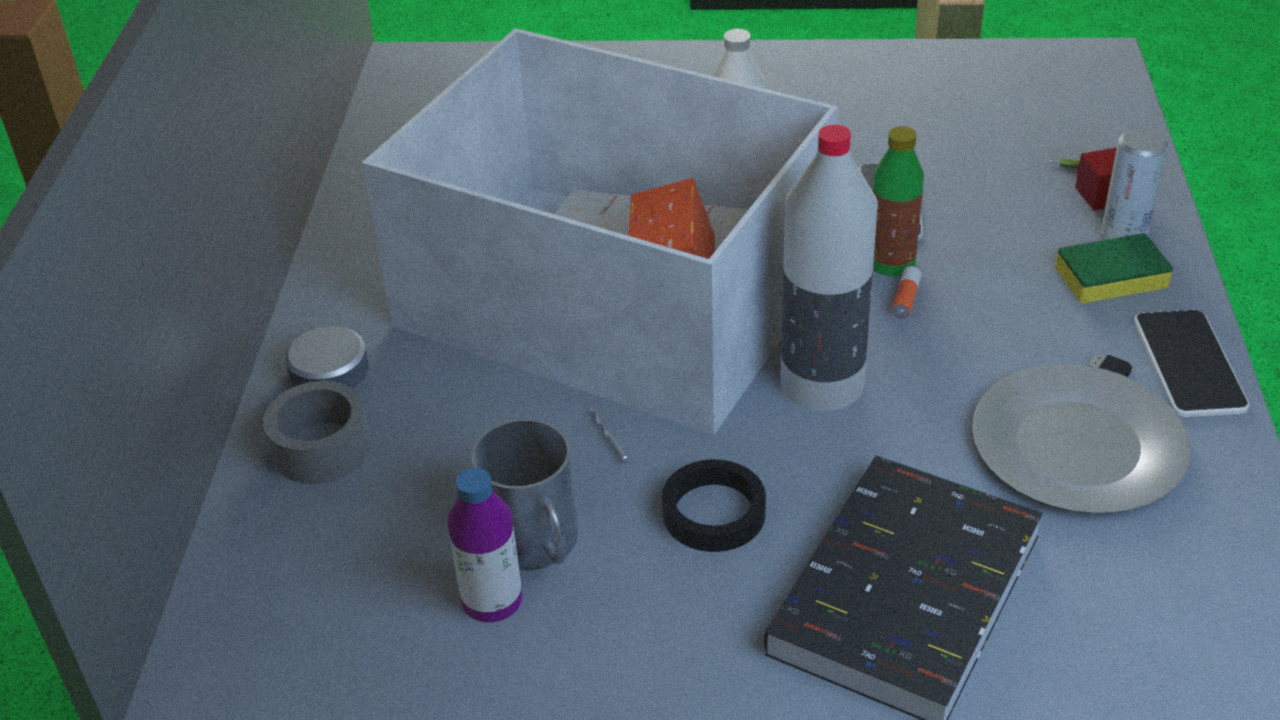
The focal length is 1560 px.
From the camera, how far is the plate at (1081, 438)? approximately 1.56m
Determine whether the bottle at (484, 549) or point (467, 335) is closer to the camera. the bottle at (484, 549)
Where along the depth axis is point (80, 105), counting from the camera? approximately 1.30m
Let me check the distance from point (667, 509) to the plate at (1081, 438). approximately 0.43m
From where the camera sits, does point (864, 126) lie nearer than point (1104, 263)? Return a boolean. false
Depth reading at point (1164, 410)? approximately 1.58m
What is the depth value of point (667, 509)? approximately 1.49m
